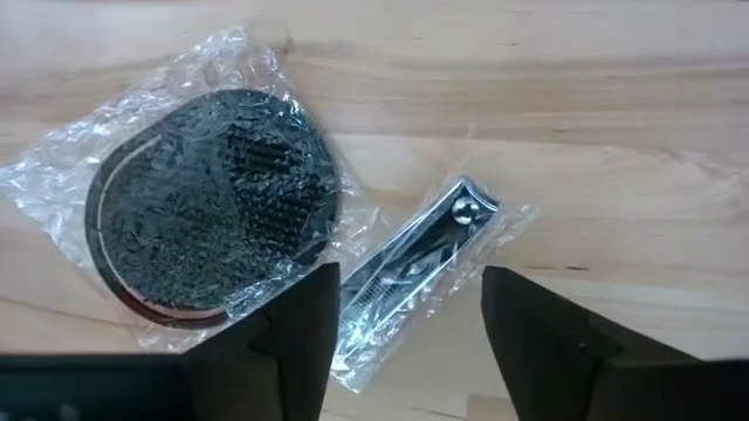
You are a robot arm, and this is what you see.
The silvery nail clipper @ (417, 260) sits 2 cm from the gripper's fingertips.
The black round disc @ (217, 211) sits 7 cm from the gripper's fingertips.
